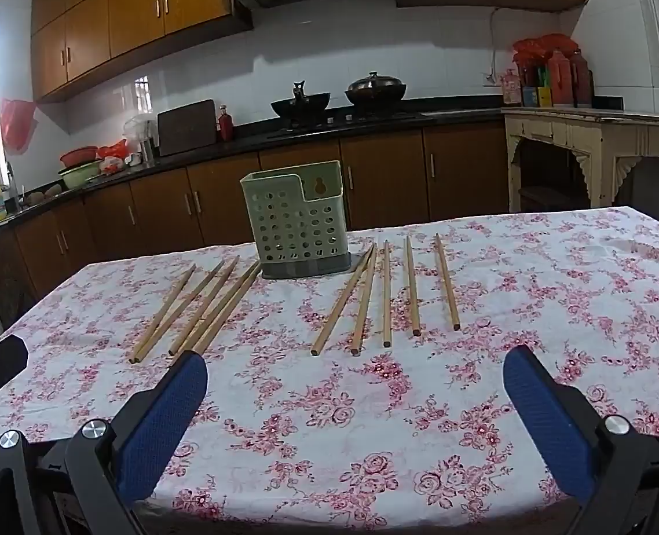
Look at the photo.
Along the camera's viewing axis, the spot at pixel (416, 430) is 9.0 inches out.
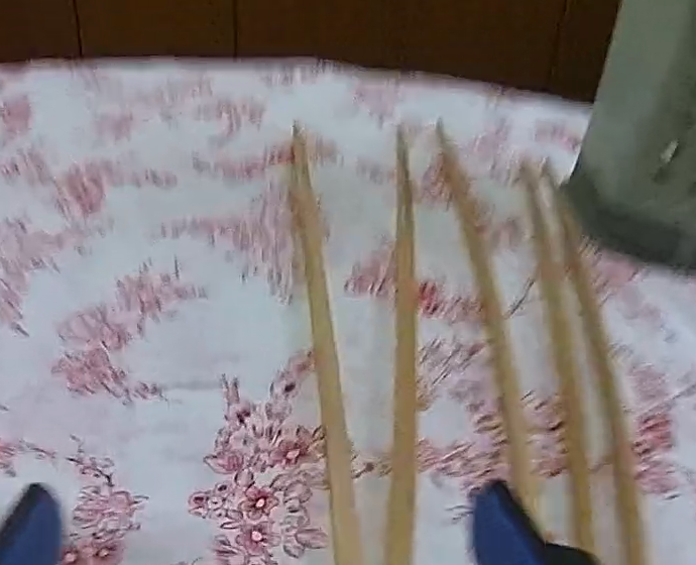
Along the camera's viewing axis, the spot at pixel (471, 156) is 12.5 inches out.
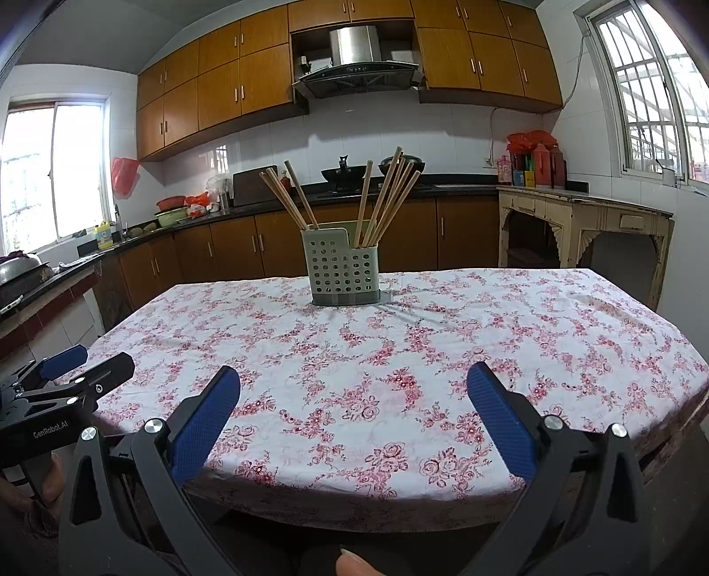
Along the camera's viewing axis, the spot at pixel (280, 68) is 54.9 inches out.
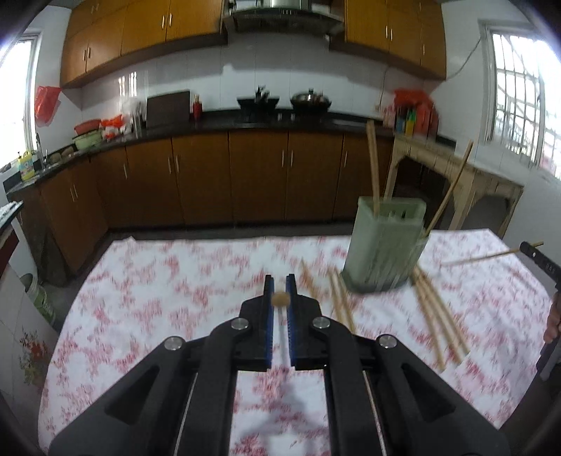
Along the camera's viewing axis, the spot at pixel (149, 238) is 56.7 inches out.
